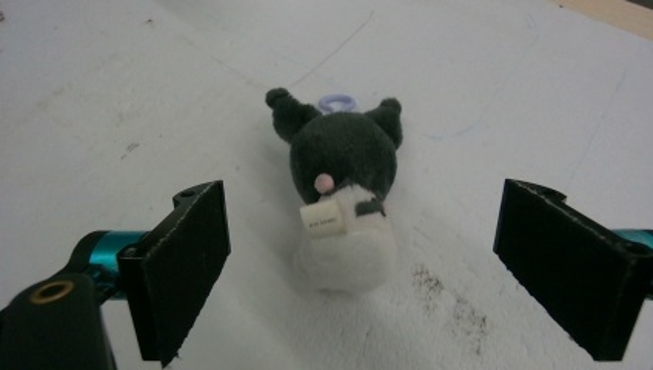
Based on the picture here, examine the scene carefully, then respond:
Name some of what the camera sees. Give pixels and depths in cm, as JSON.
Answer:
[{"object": "small black-and-white plush toy", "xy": [342, 198], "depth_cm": 16.1}]

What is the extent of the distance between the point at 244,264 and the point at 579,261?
6.66 inches

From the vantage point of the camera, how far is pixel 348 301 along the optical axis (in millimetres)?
190

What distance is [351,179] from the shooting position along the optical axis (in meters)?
0.171

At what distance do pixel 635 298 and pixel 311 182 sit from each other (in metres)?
0.132

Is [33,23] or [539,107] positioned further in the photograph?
[33,23]

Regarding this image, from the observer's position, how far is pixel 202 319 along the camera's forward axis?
18.7 cm

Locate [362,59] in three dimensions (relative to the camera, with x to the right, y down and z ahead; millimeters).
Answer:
(32, -107, 282)

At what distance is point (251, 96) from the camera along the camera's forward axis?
264 mm

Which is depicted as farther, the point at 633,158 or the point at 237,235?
the point at 633,158

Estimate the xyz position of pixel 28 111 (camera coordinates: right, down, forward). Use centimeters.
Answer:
(-23.4, -5.8, 26.2)

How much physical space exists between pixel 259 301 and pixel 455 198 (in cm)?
13.9

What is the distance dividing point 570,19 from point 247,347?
37.5 cm

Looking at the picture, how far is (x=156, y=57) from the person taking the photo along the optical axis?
0.286 meters

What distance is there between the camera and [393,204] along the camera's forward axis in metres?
0.219

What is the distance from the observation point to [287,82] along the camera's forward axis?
27.0 cm

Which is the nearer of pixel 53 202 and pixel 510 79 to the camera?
pixel 53 202

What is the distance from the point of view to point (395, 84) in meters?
0.268
